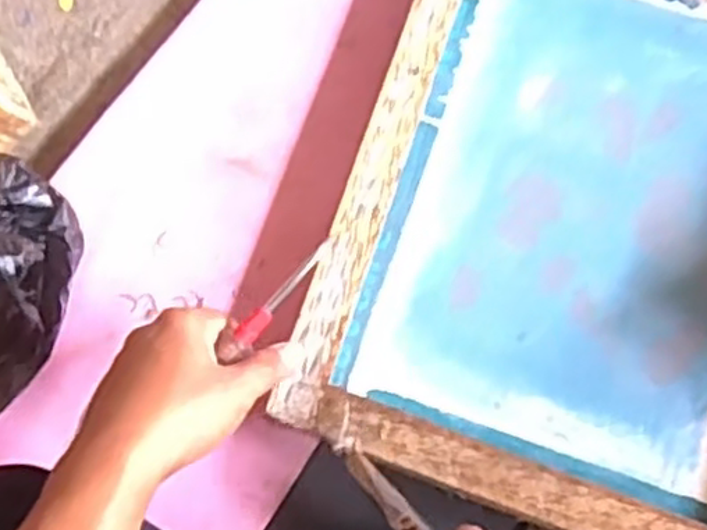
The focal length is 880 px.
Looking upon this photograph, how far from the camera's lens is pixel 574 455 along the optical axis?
614 mm

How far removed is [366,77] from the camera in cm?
65.0

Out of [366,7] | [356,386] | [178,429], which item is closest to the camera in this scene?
[178,429]

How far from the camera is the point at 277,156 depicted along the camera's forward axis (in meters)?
0.646

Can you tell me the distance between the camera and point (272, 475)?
58.7 cm

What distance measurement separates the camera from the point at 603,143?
68.2 cm

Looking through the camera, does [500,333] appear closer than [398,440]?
No

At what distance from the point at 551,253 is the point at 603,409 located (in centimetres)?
11.5

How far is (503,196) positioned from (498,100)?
0.079 m

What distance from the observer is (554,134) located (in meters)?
0.679

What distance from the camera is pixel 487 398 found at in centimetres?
62.2

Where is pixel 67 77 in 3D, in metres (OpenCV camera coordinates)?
(-0.229, -0.150, 0.678)

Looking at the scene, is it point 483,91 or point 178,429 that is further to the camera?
point 483,91

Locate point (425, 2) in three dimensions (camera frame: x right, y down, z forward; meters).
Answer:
(0.053, -0.199, 0.663)

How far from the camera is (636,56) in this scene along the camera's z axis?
70.7 cm

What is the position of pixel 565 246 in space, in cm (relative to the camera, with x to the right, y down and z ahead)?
(15.3, -1.4, 65.3)

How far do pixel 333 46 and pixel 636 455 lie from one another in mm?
368

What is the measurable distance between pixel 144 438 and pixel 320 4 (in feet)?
1.297

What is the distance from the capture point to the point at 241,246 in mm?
633

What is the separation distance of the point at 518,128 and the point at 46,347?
38.0 cm

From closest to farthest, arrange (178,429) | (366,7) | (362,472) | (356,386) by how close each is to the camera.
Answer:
(178,429) < (362,472) < (356,386) < (366,7)

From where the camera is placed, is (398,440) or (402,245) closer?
(398,440)

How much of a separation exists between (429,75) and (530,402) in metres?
0.246
